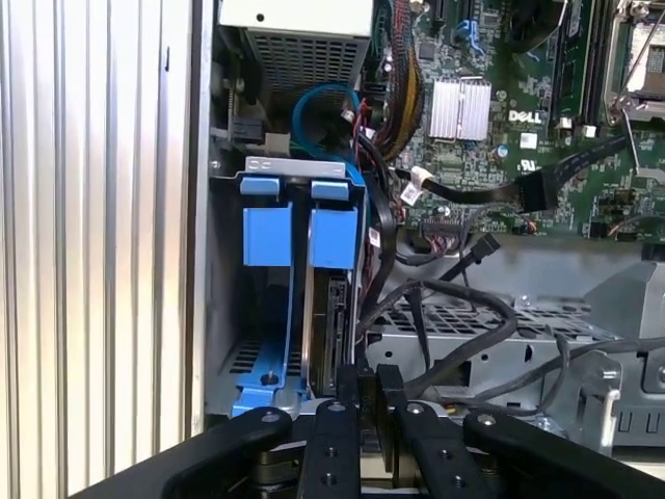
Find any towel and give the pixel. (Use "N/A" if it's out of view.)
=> N/A
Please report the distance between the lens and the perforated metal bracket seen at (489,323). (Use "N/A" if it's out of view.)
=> 28.0 centimetres
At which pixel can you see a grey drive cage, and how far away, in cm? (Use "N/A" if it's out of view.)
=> (295,167), 18.1 centimetres
